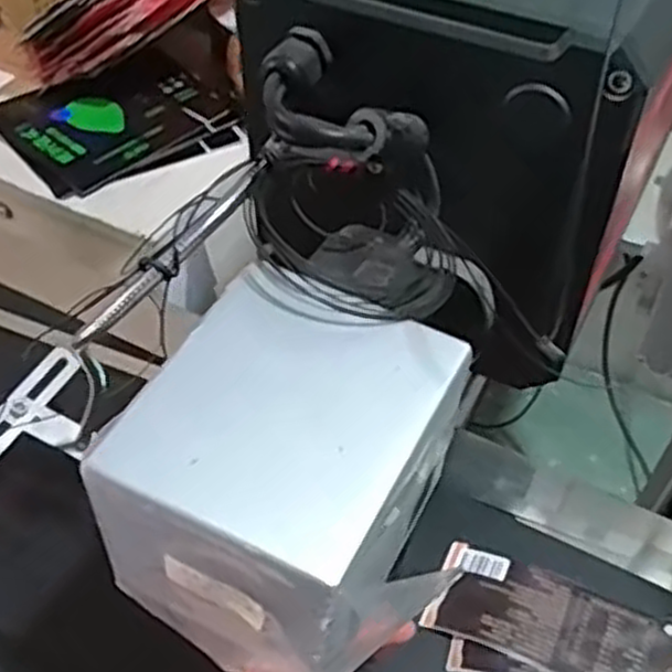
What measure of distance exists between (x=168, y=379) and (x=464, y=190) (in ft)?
0.507

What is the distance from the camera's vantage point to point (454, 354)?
319 mm

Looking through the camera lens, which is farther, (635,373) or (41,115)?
(635,373)

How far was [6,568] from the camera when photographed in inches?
20.40

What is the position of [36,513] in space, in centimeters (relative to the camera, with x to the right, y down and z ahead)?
(-19.0, 11.3, 54.0)

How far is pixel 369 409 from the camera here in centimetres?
30.0

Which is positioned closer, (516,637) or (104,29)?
(516,637)

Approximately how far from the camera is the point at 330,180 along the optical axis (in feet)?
1.235

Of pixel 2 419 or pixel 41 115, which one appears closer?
pixel 2 419

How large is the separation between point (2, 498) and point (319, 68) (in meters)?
0.356

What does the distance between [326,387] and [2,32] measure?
936 mm

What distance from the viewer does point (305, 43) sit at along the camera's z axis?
35.5cm

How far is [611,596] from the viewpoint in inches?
20.21

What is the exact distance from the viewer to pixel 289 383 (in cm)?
30.5

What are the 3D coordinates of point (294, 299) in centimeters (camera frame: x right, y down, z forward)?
(-1.6, -1.4, 33.0)

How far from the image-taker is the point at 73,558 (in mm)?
516

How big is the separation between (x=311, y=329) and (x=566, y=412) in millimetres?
1149

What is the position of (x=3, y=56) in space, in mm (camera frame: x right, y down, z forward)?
(-411, -343, 1095)

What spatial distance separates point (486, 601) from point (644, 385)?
3.220 ft

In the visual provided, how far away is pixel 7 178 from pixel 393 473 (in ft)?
2.880

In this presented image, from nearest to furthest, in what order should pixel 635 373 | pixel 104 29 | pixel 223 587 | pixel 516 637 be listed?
1. pixel 223 587
2. pixel 516 637
3. pixel 104 29
4. pixel 635 373

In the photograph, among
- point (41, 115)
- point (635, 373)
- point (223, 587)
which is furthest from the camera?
point (635, 373)

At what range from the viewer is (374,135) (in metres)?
0.336
